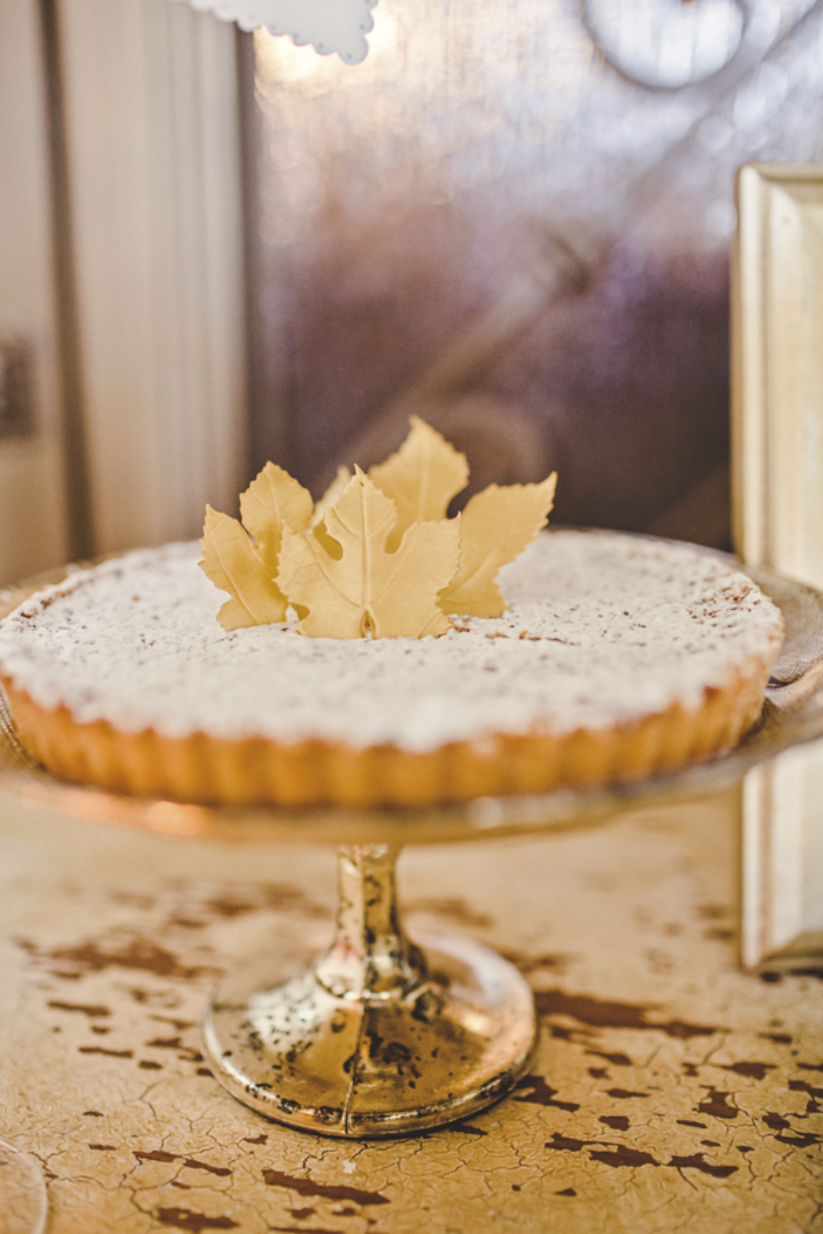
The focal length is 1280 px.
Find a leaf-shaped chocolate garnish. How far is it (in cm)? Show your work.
Position in the image: (369, 571)
Edges: (280, 569), (454, 571)
Apparent span = √((454 - 280)² + (571 - 569)²) = 174 px
Physical span ≈ 5.5 cm
Depth = focal length × physical span / apparent span = 1280 × 5.5 / 174 = 40.5 cm
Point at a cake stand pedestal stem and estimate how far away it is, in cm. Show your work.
Position in the image: (372, 1022)
Edges: (205, 1035), (531, 1008)
Apparent span = √((531 - 205)² + (1035 - 1008)²) = 327 px
Physical span ≈ 11.9 cm
Depth = focal length × physical span / apparent span = 1280 × 11.9 / 327 = 46.6 cm
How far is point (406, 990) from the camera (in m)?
0.475
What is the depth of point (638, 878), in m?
0.590
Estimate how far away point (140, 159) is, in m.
0.624
